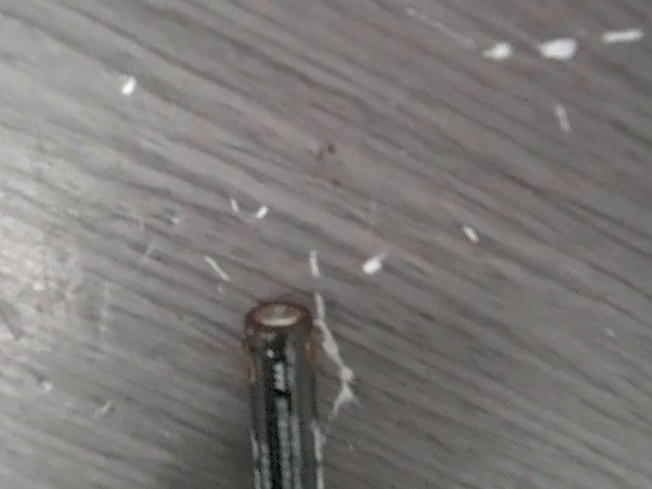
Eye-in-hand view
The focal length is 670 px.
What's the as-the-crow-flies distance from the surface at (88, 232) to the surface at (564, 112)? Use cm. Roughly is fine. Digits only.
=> 7
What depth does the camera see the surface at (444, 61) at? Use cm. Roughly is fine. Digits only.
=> 10
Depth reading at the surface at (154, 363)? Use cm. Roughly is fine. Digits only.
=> 10
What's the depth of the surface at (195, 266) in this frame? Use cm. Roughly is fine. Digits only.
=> 10
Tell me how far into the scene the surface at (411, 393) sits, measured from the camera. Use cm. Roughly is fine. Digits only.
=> 11
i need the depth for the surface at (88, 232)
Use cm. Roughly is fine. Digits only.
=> 10
